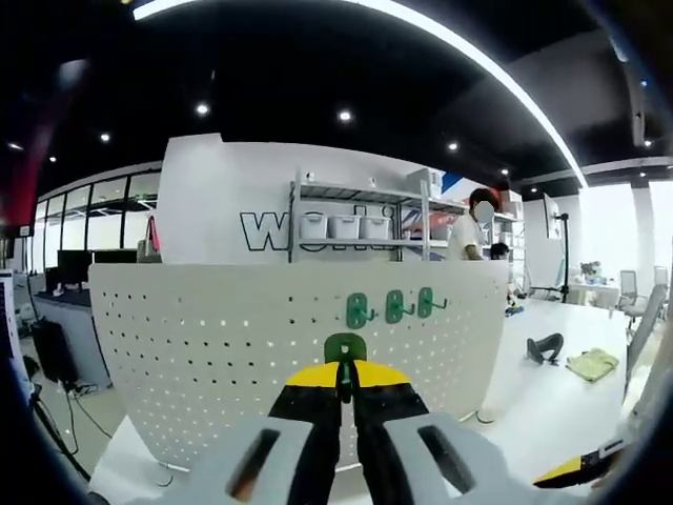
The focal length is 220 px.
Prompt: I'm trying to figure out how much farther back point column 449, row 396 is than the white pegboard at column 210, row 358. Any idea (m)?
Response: Point column 449, row 396 is farther by 0.12 metres.

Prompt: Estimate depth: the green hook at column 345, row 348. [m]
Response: Roughly 0.12 metres from the viewpoint.

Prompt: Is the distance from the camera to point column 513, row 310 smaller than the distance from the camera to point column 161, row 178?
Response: Yes

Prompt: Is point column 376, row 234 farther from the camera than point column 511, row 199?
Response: No

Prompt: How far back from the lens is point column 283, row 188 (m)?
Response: Looks like 2.54 metres.

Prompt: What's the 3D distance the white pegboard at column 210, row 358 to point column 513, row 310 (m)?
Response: Just about 1.58 metres.

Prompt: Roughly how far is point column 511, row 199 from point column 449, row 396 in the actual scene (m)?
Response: ~4.88 metres

